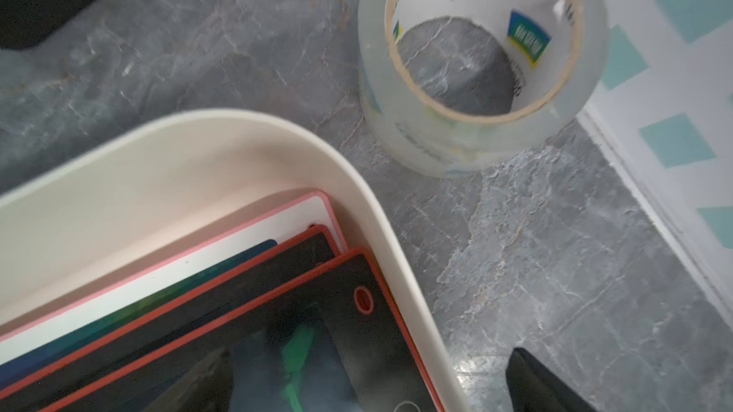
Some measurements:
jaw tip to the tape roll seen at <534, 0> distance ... 16.8 cm.
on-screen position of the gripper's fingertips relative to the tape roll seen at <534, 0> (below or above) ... Below.
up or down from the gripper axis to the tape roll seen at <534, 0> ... Up.
